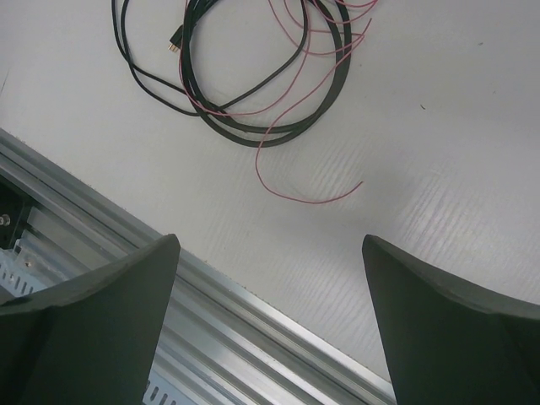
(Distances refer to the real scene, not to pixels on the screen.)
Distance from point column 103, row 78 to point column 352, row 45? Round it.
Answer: It comes to 25 cm.
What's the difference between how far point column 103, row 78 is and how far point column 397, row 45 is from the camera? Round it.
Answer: My estimate is 8 cm.
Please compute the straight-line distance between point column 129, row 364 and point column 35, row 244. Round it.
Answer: I'd say 35 cm.
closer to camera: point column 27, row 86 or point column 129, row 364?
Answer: Pretty sure it's point column 129, row 364.
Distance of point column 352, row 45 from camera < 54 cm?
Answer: yes
